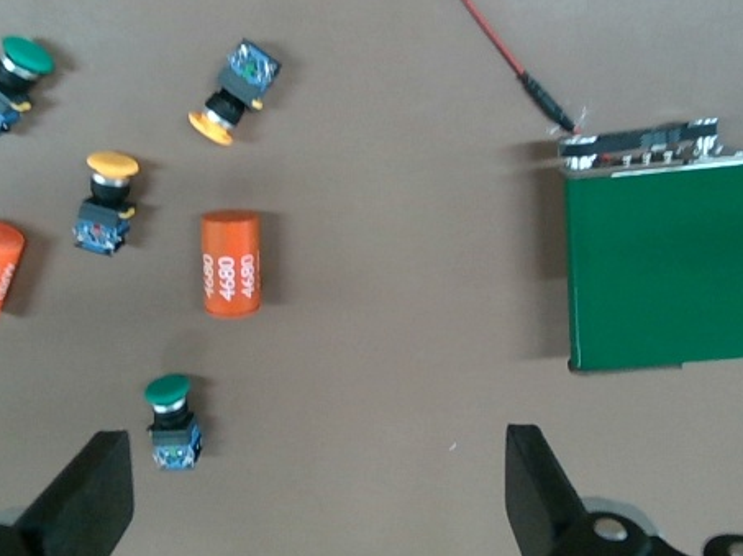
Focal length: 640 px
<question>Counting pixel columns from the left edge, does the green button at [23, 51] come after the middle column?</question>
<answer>no</answer>
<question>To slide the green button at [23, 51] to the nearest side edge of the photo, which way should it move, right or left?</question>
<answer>left</answer>
